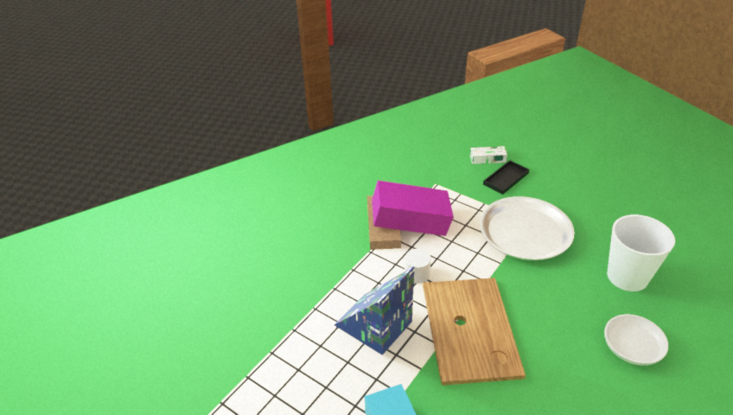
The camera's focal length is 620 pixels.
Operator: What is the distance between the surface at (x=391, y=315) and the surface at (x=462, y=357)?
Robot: ~12.3 centimeters.
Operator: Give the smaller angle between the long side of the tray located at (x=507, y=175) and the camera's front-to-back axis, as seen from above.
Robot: ~45°.
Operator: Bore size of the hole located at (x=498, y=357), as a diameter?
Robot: ~2.5 centimeters.
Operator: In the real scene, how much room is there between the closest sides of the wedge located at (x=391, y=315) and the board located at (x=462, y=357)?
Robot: ~2.6 centimeters.
